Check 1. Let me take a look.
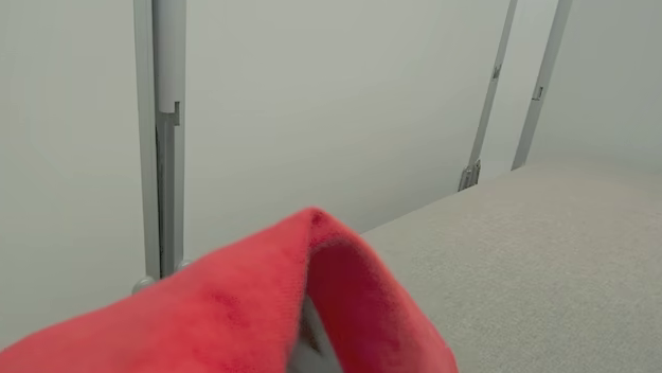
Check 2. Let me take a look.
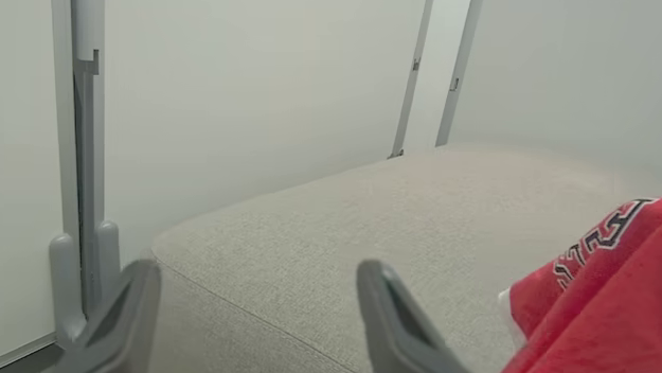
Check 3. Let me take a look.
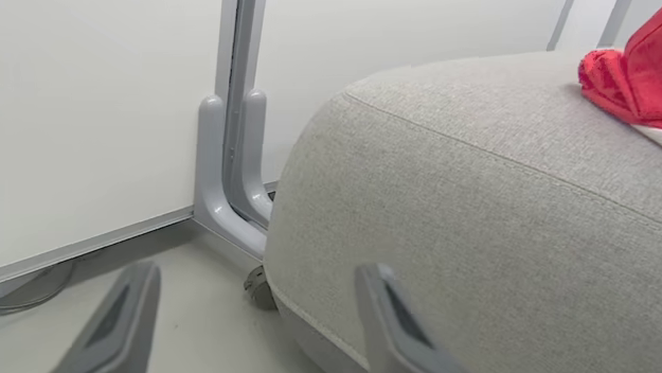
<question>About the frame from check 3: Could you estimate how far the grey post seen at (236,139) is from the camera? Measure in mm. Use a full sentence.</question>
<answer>The distance from the camera to the grey post seen at (236,139) is 762 mm.</answer>
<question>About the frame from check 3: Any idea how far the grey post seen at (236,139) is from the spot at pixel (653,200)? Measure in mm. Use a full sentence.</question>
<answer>The 3D distance between the grey post seen at (236,139) and the spot at pixel (653,200) comes to 549 mm.</answer>
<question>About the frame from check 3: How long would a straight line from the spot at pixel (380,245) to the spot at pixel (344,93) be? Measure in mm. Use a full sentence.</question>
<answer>distance from the spot at pixel (380,245) to the spot at pixel (344,93) is roughly 152 mm</answer>
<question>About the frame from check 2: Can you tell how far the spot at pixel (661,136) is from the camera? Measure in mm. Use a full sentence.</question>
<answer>The camera sees the spot at pixel (661,136) at a depth of 1254 mm.</answer>
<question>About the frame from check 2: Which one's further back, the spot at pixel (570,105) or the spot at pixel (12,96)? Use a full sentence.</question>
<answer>Out of the spot at pixel (570,105) and the spot at pixel (12,96), the one further from the camera is the spot at pixel (570,105).</answer>
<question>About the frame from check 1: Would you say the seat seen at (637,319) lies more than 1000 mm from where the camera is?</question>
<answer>No.</answer>
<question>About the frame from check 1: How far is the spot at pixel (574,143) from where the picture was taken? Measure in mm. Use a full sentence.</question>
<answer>From the lens, the spot at pixel (574,143) is about 1420 mm away.</answer>
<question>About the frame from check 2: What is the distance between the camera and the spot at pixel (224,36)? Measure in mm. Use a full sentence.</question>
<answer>The spot at pixel (224,36) lies at roughly 894 mm from the camera.</answer>
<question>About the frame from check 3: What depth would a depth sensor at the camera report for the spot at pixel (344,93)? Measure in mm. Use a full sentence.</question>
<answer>The spot at pixel (344,93) lies at roughly 494 mm from the camera.</answer>
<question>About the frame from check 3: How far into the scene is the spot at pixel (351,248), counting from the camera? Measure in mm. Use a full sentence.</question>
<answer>Along the camera's viewing axis, the spot at pixel (351,248) is 450 mm out.</answer>
